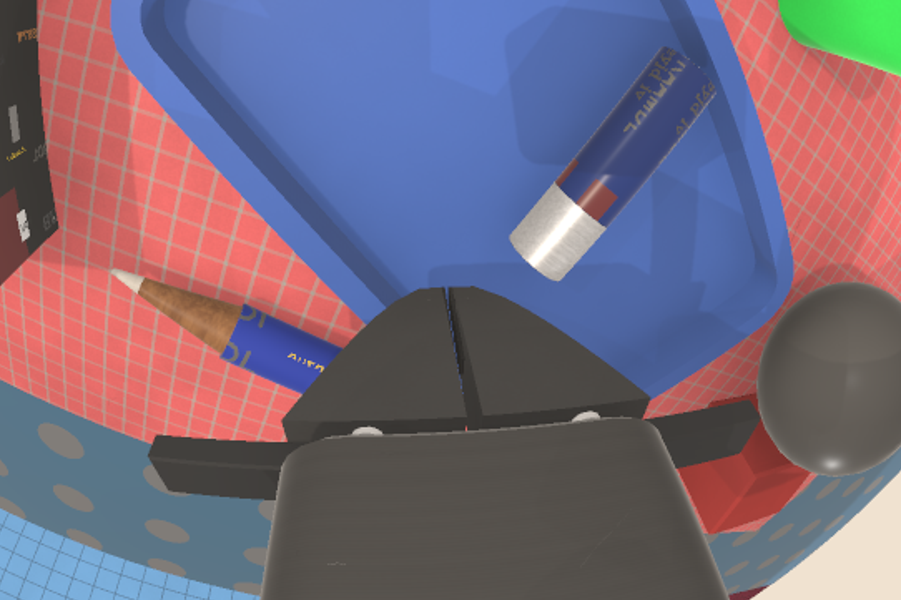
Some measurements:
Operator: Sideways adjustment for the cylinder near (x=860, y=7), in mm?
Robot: 100 right
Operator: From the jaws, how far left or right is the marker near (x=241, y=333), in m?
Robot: 0.056 left
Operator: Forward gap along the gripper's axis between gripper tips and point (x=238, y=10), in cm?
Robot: 1.8
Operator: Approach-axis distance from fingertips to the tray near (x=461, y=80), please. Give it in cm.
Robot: 1.9
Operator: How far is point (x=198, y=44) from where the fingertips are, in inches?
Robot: 3.5
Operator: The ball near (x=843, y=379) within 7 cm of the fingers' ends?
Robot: no
